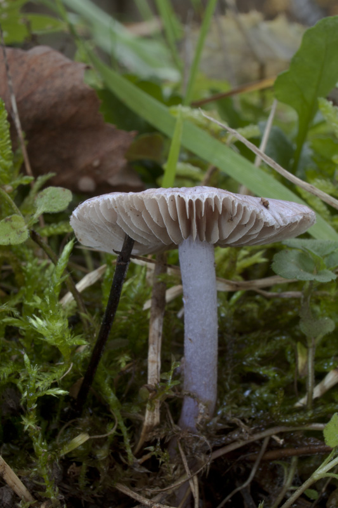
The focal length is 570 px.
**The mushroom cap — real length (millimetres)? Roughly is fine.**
Around 28 mm.

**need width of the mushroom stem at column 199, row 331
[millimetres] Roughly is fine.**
Around 4 mm.

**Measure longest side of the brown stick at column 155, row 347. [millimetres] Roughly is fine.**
Around 27 mm.

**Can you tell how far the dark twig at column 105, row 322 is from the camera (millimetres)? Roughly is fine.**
Around 68 mm.

